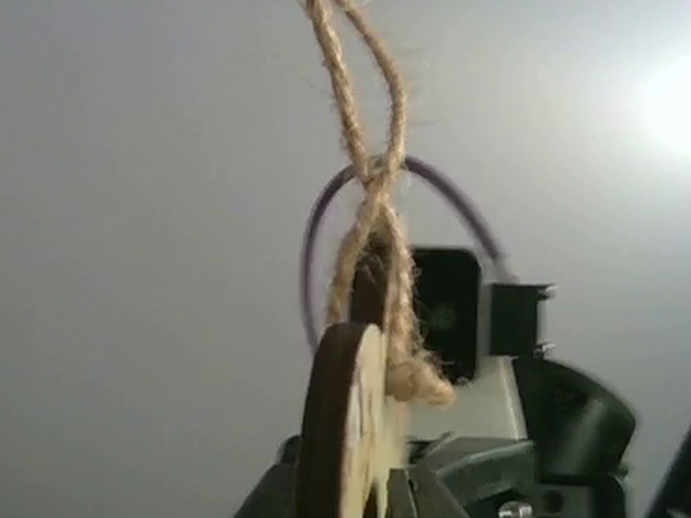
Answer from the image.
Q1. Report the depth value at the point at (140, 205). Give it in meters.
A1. 0.766 m.

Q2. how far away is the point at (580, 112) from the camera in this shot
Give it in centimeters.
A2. 76.5 cm.

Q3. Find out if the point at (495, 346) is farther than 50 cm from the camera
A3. No.

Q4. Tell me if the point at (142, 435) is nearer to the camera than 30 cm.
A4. No.

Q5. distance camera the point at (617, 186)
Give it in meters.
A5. 0.763 m.

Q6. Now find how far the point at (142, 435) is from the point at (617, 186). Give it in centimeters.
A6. 56.2 cm.

